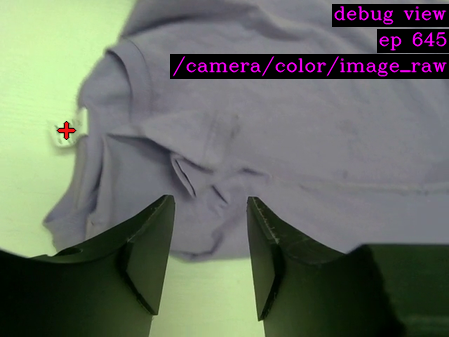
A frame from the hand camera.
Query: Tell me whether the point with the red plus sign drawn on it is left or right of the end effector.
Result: Left.
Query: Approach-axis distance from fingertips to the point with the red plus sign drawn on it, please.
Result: 106 mm.
